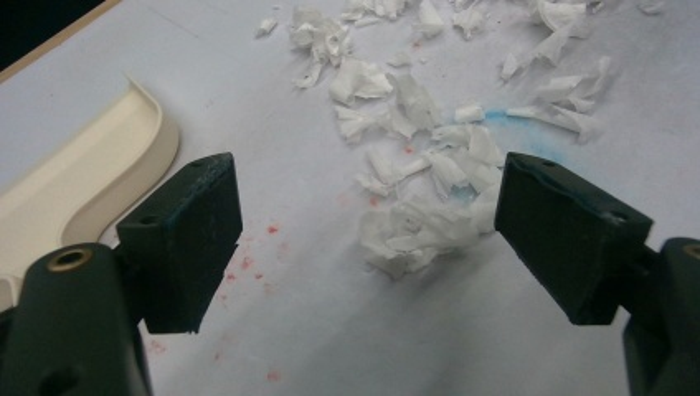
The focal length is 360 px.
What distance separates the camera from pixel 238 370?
0.130 meters

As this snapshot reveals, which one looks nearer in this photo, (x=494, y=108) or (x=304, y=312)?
(x=304, y=312)

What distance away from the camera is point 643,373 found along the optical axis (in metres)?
0.064

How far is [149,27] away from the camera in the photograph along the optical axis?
0.992ft

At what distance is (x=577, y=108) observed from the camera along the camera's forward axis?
0.148 meters

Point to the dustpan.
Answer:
[99, 177]

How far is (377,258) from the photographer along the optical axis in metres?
0.138

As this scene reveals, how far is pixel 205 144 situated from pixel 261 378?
13.0 cm

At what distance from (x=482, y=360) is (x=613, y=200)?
6.3 centimetres

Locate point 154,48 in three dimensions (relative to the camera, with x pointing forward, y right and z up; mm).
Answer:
(280, -154, 118)

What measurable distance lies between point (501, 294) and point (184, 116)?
0.201 m

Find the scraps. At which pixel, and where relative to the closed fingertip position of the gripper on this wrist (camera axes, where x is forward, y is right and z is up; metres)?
(413,205), offset (0.037, 0.021, -0.008)

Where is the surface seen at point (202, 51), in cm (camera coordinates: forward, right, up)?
(25.6, -10.6, 10.5)

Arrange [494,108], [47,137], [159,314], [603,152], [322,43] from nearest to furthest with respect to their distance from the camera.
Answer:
1. [159,314]
2. [603,152]
3. [494,108]
4. [322,43]
5. [47,137]

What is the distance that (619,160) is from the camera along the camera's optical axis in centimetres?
13.1

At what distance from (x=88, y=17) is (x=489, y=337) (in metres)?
0.497

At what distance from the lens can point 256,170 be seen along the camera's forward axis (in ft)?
0.588

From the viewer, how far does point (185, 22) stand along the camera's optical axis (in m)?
0.288

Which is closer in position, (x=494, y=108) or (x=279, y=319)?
(x=279, y=319)
